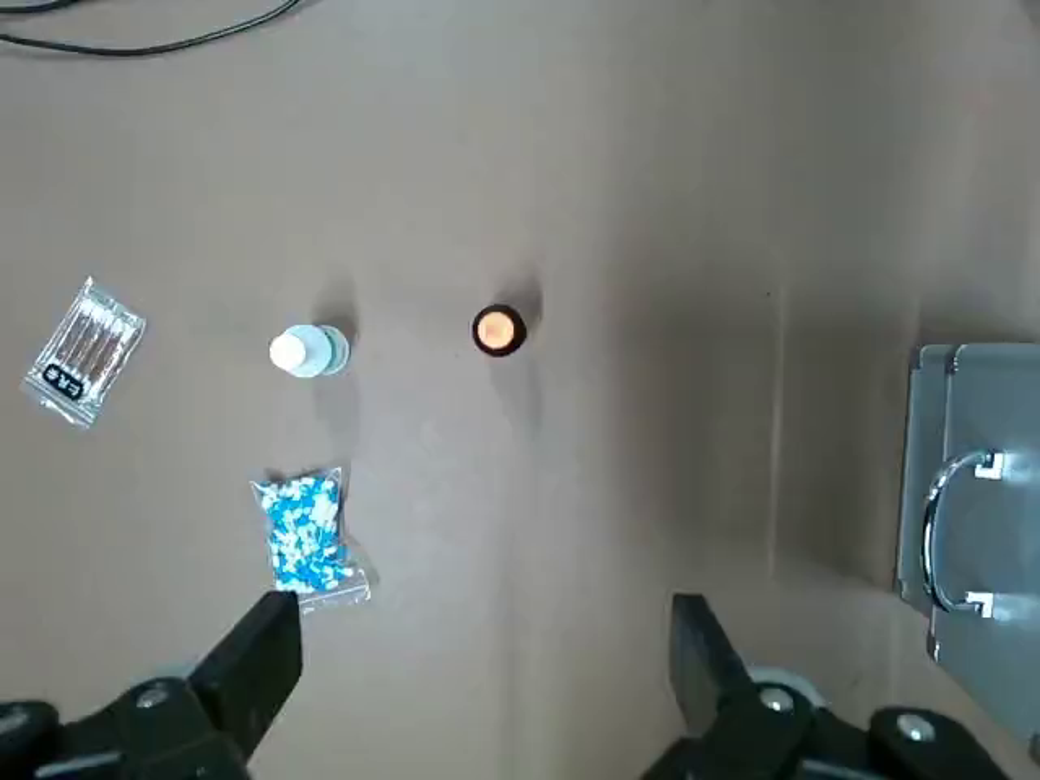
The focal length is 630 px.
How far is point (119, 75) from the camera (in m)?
0.592
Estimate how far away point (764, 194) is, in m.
0.586
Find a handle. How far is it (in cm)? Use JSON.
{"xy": [987, 462], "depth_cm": 42.5}
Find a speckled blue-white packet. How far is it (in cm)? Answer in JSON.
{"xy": [312, 561], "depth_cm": 62.3}
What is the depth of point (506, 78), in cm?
58.3
